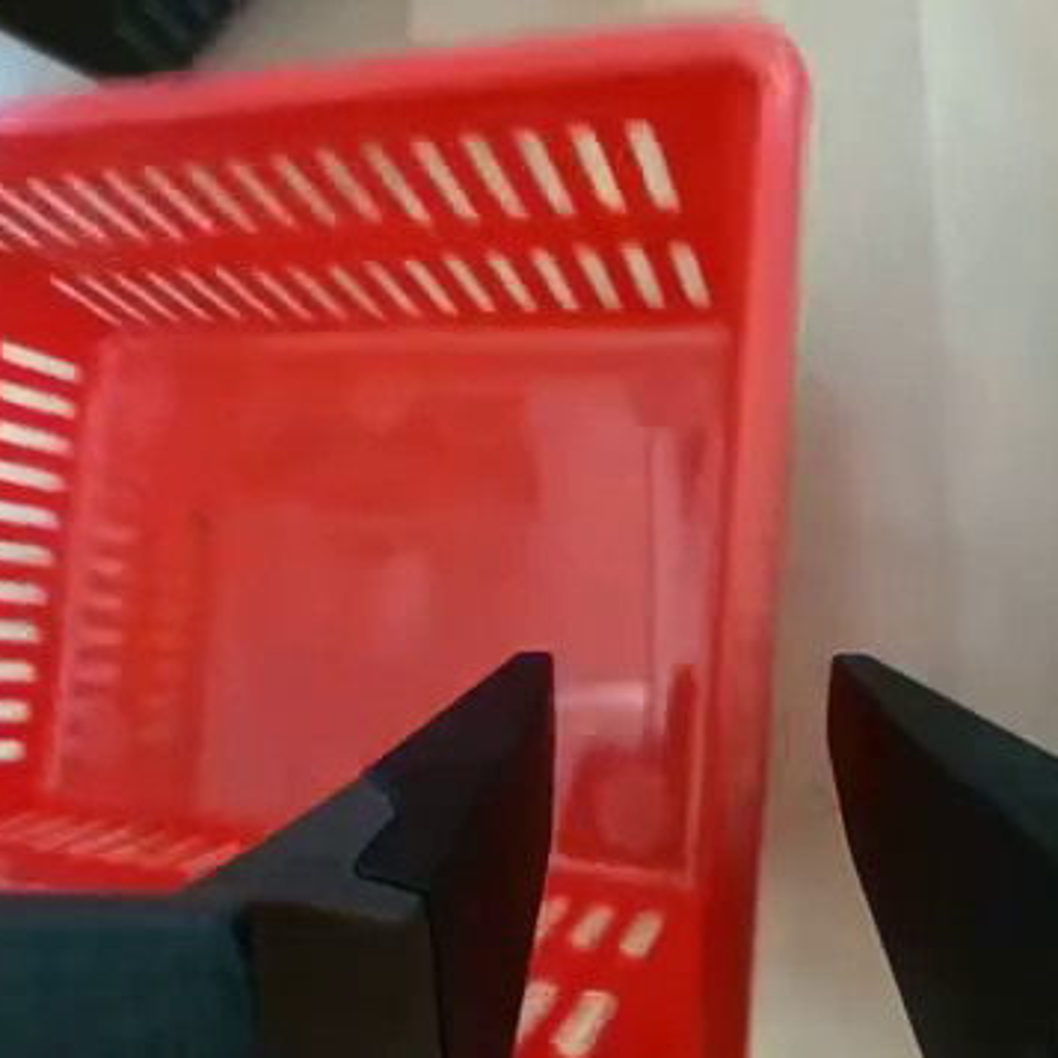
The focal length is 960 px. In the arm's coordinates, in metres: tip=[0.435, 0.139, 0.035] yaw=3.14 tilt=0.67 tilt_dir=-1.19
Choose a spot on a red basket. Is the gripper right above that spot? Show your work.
Red basket: at (244, 395)
Spot straight below the gripper: (737, 730)
Offset right in the picture ~ -0.088 m
Offset up in the picture ~ 0.063 m
Picture right, in the arm's axes = (cos(yaw), sin(yaw)) = (cos(3.14), sin(3.14)) = (-1.000, 0.002)
Picture up, in the arm's axes = (-sin(yaw), cos(yaw)) = (-0.002, -1.000)
Move = offset right * picture right + offset up * picture up = -0.088 * (-1.000, 0.002) + 0.063 * (-0.002, -1.000) = (0.088, -0.063) m
New position = tip + move = (0.435, 0.139) + (0.088, -0.063) = (0.523, 0.076) m
Length of the move = sqrt(0.088**2 + (-0.063)**2) = 0.108 m
Lined up (within 0.02 m)? 0.108 >= 0.02, so no
